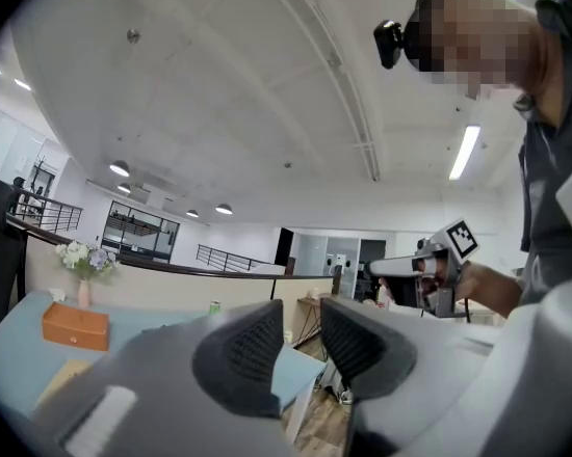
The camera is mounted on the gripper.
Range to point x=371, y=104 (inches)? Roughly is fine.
65 in

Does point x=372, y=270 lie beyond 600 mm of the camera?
no

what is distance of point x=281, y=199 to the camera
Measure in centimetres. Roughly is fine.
475 cm

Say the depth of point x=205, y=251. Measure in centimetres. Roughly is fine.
664 cm

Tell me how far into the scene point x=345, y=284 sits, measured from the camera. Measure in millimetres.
5079 mm

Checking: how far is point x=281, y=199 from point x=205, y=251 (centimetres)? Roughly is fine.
441 cm

